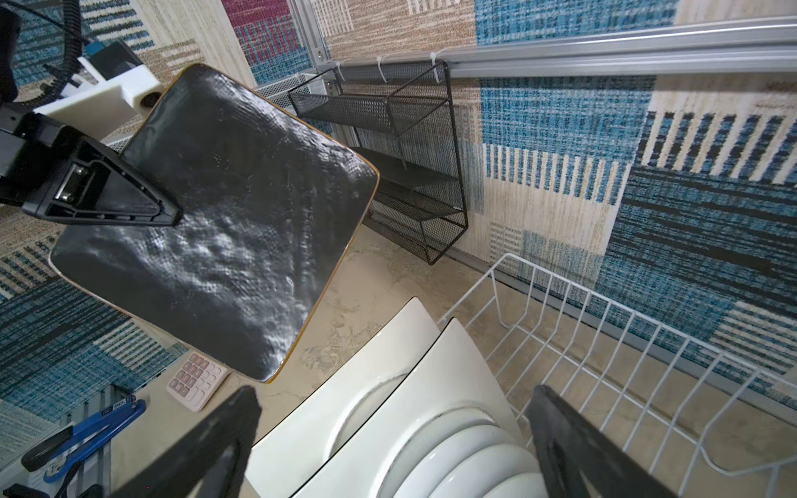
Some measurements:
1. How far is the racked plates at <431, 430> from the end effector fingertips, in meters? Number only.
0.177
